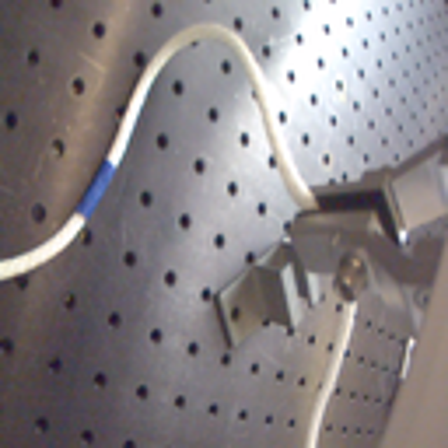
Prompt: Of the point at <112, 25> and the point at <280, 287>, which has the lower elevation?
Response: the point at <112, 25>

